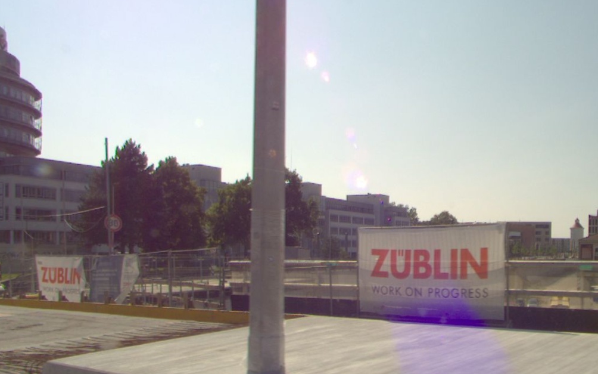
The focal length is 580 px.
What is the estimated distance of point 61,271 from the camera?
77.1 ft

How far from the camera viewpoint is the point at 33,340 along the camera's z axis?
39.2 feet

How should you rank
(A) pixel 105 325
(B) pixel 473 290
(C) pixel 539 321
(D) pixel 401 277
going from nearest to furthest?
1. (C) pixel 539 321
2. (B) pixel 473 290
3. (D) pixel 401 277
4. (A) pixel 105 325

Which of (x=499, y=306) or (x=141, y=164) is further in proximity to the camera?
(x=141, y=164)

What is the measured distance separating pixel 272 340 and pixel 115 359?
2.78 m

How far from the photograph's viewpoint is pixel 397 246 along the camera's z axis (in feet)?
38.3

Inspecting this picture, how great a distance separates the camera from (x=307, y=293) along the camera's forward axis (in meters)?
13.3

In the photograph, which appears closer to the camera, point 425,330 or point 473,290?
point 425,330

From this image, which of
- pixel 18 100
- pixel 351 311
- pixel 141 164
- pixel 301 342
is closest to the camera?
pixel 18 100

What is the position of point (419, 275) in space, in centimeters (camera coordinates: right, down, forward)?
(237, 167, 1126)

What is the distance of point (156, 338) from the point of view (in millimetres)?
10694

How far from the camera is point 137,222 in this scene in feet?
255

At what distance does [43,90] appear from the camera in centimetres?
443

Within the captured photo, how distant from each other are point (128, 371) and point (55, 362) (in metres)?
1.49

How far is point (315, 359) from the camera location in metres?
7.42

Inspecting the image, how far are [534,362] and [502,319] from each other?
3.60m

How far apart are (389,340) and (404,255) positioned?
3089mm

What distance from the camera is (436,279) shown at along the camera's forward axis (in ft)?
36.0

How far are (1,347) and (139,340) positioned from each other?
2.91m

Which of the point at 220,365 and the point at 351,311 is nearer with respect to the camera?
the point at 220,365

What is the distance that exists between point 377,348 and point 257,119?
3431 mm

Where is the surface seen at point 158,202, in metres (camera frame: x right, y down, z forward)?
(-18.39, 2.21, 83.56)

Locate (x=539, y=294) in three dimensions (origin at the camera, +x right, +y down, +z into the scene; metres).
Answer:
(4.23, 1.79, 9.66)
